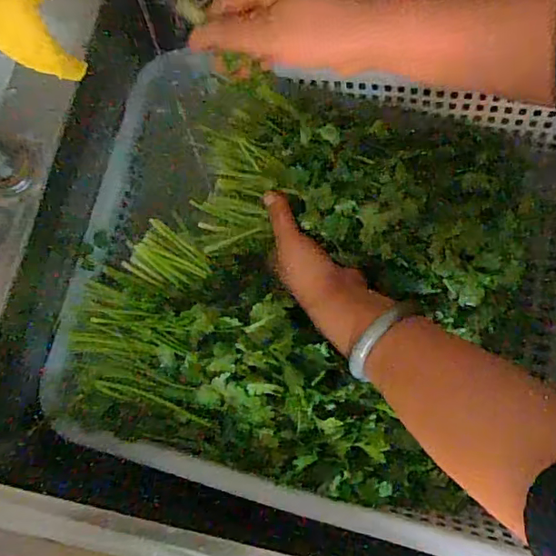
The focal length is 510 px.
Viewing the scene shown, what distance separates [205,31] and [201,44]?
13 mm

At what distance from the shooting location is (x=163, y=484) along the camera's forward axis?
1.287ft

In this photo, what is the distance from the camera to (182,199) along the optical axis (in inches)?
18.44

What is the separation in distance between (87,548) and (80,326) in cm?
17.9

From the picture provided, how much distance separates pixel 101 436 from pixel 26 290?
0.456 feet

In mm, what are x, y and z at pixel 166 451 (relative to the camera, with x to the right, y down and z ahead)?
(-91, 142, 419)

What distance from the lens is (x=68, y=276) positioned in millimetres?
449

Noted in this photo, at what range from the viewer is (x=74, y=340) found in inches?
17.33

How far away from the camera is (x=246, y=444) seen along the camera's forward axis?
401mm

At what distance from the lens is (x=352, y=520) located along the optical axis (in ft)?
1.213

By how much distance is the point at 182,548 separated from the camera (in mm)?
336

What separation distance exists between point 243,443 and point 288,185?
0.220m

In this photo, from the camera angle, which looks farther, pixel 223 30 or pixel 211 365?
pixel 211 365

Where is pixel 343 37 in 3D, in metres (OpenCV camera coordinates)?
(0.043, -0.156, 0.331)

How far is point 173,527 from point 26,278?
0.793 ft

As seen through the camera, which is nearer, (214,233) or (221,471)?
(221,471)

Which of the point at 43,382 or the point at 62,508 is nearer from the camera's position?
the point at 62,508

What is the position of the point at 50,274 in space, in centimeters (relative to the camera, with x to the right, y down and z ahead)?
(-19.8, -0.3, 44.5)

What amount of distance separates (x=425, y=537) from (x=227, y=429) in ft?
0.538

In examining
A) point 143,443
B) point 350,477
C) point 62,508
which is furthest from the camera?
point 143,443

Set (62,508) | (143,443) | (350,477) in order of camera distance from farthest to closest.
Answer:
1. (143,443)
2. (350,477)
3. (62,508)

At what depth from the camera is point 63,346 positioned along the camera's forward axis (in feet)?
1.439

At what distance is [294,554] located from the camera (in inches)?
13.17
